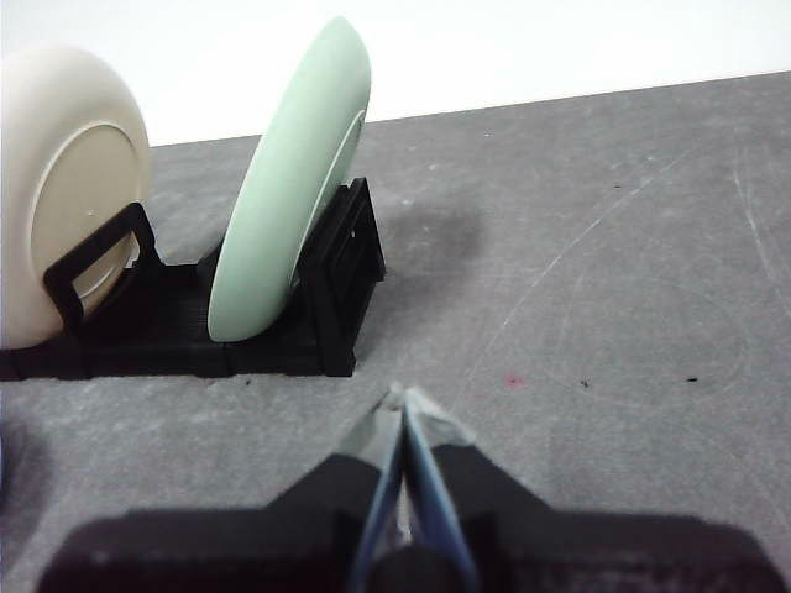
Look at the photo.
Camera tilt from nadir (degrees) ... 57
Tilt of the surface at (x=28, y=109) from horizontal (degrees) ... 85
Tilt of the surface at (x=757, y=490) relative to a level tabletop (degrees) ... 0
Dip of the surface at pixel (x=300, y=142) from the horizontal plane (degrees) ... 78
